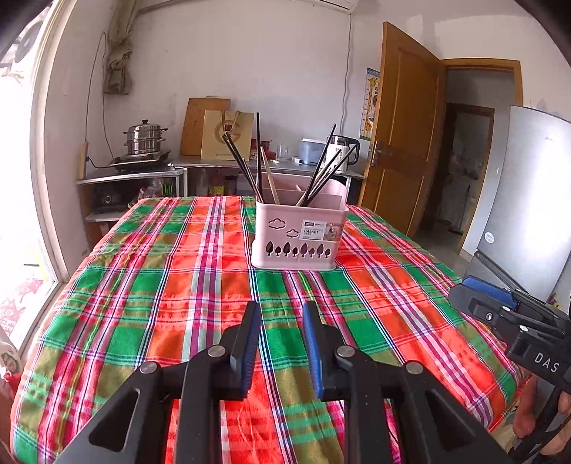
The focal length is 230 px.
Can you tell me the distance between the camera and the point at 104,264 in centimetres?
29.9

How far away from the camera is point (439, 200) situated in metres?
2.936

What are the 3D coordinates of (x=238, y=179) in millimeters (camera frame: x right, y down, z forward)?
(-336, -378, 1575)

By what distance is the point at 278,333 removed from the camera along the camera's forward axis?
249 millimetres

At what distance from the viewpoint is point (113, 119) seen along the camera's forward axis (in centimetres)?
118.8

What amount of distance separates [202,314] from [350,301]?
0.210 metres

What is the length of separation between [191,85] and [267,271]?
1.622m

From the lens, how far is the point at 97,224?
3.729ft

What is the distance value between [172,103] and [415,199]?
2.077 metres

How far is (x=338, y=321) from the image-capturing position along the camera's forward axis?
27.8 cm

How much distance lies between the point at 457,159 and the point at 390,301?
3.792 metres

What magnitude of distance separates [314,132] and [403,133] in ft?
2.253

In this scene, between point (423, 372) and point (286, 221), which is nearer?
point (423, 372)

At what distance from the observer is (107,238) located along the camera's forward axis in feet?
1.222

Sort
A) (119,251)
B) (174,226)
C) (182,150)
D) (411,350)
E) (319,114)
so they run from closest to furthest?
1. (411,350)
2. (119,251)
3. (174,226)
4. (182,150)
5. (319,114)

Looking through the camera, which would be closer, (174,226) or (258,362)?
(258,362)

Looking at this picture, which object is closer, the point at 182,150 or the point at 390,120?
the point at 390,120

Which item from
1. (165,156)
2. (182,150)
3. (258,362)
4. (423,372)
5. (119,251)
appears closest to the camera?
(423,372)

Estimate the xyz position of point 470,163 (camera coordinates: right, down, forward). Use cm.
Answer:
(311.2, -123.9, 277.4)

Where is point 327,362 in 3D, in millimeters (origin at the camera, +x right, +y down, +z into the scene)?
(16, 47, 72)

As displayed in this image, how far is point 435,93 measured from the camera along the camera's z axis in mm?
1328

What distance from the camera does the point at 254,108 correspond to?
4.922 ft

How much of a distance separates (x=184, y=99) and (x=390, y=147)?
1.505 meters
